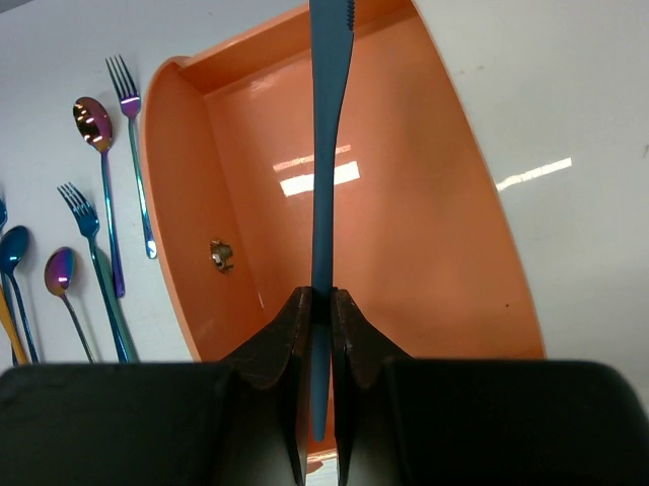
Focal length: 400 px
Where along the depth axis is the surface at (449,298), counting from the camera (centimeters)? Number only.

17.9

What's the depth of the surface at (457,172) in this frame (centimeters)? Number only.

17.7

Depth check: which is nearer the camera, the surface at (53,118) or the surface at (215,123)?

surface at (215,123)

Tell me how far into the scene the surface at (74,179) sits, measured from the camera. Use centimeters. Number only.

42.5

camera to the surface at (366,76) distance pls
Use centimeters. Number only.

18.8

